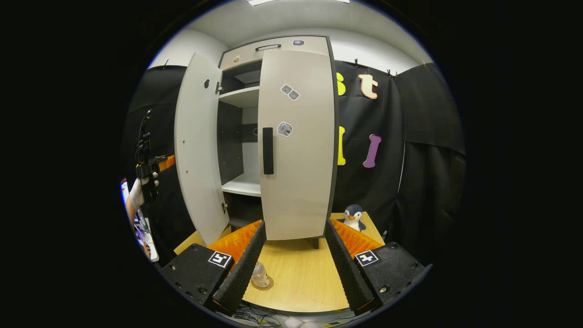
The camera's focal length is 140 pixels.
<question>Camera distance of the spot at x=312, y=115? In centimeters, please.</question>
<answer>40.3 centimeters</answer>
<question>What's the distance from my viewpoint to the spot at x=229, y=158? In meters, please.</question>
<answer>0.632 meters</answer>
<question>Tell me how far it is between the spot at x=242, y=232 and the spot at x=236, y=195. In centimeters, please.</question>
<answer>65.6 centimeters</answer>
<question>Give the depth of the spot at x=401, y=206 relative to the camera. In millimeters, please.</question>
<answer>909 millimeters</answer>
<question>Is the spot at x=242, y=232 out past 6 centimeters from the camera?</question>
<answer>yes</answer>
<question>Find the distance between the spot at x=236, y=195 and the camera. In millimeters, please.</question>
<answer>718 millimeters</answer>
